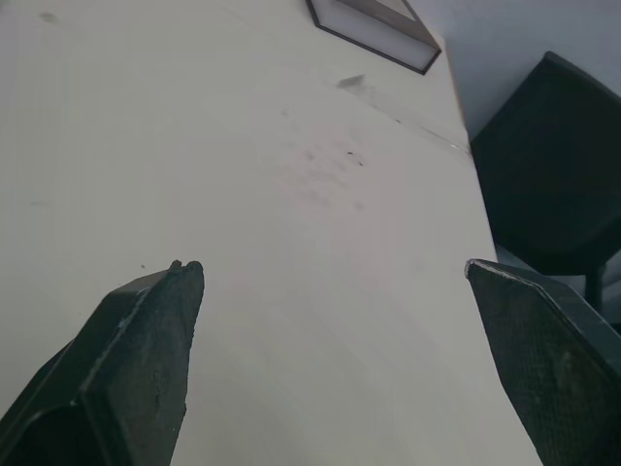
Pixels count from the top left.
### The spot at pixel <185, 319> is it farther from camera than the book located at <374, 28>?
No.

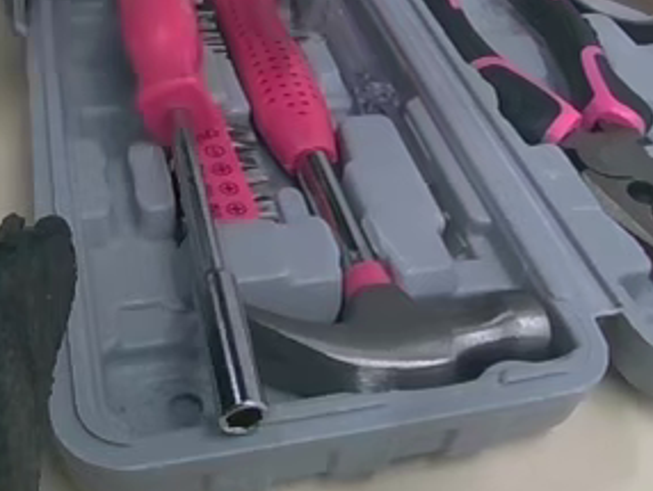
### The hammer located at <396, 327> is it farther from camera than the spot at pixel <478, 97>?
No.

